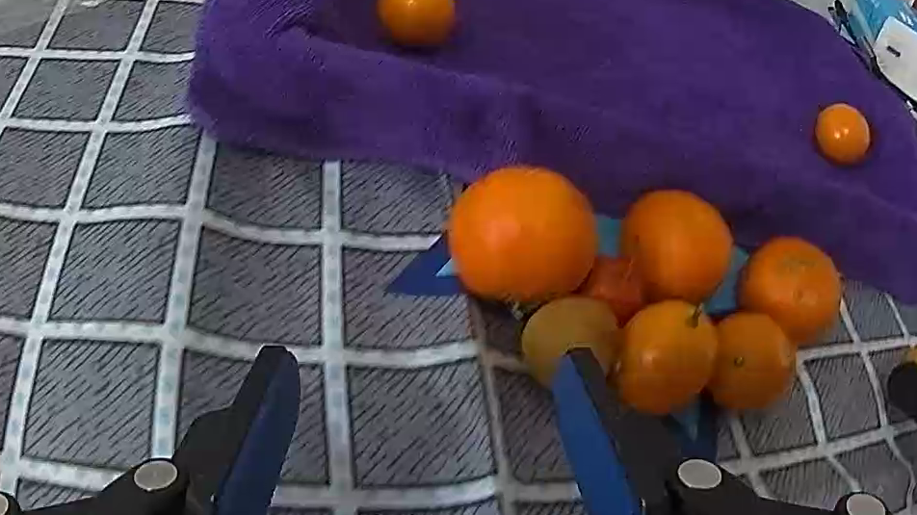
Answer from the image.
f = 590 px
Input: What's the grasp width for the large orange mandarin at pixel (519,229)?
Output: About 4.1 centimeters
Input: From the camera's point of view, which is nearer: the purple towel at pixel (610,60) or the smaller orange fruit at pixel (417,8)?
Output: The smaller orange fruit
